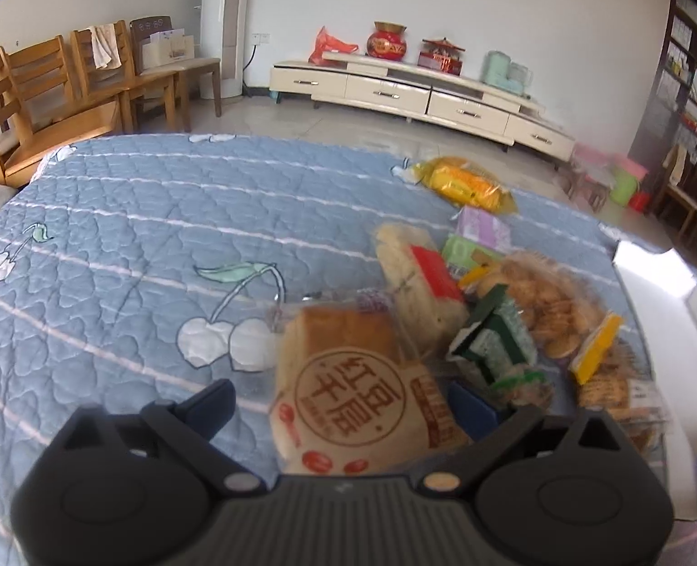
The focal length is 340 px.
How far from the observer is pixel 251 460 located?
13.1 cm

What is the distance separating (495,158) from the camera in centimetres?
196.4

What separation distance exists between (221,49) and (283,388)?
2581 millimetres

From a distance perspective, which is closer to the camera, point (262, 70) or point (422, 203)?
point (422, 203)

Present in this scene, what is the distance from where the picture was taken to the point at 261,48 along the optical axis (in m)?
2.090

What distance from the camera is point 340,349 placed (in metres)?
0.144

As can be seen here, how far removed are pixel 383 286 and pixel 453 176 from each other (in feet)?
0.485

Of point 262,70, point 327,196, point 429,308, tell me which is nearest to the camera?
point 429,308

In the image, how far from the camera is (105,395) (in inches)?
5.41

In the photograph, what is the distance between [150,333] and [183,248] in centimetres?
7.8

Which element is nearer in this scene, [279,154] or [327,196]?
[327,196]

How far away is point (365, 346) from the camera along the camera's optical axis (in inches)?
5.80

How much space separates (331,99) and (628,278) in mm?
2244

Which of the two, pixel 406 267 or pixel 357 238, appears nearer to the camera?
pixel 406 267

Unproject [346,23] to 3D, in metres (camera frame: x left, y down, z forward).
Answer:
(0.008, -1.850, 1.887)

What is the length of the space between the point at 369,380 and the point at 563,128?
2787 millimetres

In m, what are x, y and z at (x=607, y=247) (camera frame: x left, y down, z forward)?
(-0.317, -0.049, 0.325)

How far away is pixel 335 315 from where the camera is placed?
161mm

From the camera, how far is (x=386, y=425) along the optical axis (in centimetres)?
11.9

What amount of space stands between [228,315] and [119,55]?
206.7cm

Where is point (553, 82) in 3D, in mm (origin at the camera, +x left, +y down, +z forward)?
(-1494, -1489, 1816)

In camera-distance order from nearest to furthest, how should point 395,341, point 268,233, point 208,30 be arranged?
point 395,341 → point 268,233 → point 208,30

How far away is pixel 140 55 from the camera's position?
1356 millimetres
